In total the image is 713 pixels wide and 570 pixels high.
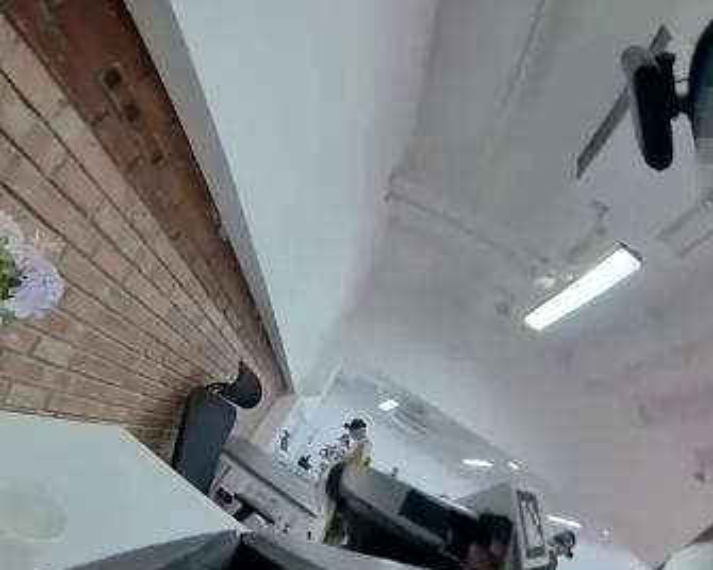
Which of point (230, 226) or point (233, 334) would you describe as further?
point (233, 334)

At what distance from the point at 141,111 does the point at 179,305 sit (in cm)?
56.3

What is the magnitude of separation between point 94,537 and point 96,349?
1.539 feet

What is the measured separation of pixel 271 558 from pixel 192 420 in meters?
1.200

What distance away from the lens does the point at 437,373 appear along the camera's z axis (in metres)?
3.629

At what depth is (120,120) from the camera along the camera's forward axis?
1.565ft

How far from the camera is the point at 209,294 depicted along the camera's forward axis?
1.030 m

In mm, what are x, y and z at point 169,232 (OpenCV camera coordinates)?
(-447, -152, 722)

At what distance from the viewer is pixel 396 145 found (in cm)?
210.8

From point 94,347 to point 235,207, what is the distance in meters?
0.491

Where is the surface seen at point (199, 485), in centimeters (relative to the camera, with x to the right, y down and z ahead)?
(-64.6, 87.0, 109.3)

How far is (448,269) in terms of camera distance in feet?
11.155

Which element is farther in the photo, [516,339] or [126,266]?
[516,339]

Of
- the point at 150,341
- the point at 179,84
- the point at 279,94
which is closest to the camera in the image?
the point at 179,84

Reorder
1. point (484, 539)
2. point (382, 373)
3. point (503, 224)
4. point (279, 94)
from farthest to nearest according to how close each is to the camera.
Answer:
point (382, 373), point (503, 224), point (279, 94), point (484, 539)

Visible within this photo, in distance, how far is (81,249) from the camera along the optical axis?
481mm

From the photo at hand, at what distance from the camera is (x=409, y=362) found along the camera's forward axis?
11.952 feet

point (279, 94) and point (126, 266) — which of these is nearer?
point (126, 266)

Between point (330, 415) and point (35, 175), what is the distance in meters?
5.042

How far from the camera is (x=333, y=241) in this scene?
1.675 metres

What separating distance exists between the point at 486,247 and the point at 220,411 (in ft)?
6.971

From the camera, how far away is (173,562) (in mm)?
54

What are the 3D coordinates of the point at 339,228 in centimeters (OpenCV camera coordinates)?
(-7.9, -28.3, 168.8)
